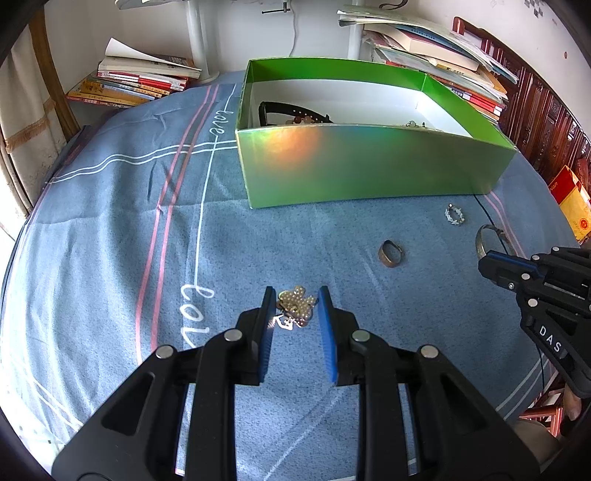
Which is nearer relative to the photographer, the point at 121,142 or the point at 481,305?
the point at 481,305

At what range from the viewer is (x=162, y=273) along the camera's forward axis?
0.493 ft

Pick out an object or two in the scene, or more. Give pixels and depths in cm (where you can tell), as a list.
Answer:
- bangle (482, 237)
- blue bedspread (111, 229): 16.8 cm

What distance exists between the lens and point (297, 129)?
125mm

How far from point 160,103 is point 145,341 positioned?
15.84 inches

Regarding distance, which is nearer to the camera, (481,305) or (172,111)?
(481,305)

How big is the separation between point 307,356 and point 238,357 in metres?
0.07

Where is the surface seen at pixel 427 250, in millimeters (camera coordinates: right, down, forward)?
(108, 12, 164)

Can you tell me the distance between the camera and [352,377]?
0.06m

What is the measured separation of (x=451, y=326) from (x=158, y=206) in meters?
0.27

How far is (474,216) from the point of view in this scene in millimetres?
184

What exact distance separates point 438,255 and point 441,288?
2.9 centimetres

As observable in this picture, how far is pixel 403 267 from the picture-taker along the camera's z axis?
0.16m

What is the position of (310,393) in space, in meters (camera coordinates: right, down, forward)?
(0.009, 0.092, 0.109)

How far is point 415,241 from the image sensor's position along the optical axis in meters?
0.17

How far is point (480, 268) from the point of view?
0.14 m

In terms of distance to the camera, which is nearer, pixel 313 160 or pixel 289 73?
pixel 313 160

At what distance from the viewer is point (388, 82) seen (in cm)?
26.9
